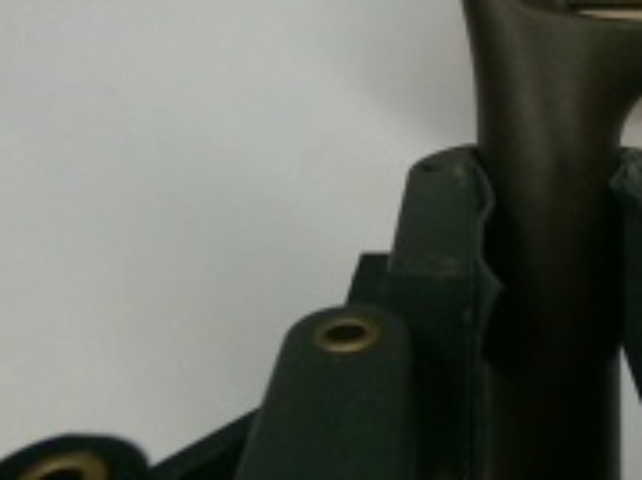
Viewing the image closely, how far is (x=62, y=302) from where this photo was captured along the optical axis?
0.783 feet

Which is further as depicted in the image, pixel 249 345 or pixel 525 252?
pixel 249 345

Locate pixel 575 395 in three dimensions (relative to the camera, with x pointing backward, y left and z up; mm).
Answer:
(-76, -25, -16)

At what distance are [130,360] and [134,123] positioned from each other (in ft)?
0.280

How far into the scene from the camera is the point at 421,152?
0.248m

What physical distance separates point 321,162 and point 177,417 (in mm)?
86

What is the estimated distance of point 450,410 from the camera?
0.067 meters

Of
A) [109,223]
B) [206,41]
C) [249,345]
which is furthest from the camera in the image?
[206,41]

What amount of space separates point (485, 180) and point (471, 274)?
0.020 m

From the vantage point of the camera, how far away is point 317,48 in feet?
0.916

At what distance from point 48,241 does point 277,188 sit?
0.067 meters

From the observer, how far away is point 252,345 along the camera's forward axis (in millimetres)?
221

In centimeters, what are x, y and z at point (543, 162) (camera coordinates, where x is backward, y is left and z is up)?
(-7.7, -2.3, 0.8)

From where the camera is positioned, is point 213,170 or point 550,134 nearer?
point 550,134

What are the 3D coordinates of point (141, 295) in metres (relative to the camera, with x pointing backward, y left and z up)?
(-0.235, 0.048, -0.015)

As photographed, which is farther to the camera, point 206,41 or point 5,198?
point 206,41

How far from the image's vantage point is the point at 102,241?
0.248 meters

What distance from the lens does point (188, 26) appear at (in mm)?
294

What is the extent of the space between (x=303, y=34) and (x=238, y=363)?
0.413ft

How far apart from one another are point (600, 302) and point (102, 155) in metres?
0.216

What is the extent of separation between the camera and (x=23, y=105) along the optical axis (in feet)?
0.928

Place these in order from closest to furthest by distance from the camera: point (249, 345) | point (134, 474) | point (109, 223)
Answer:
point (134, 474) < point (249, 345) < point (109, 223)

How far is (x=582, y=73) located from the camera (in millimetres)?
77
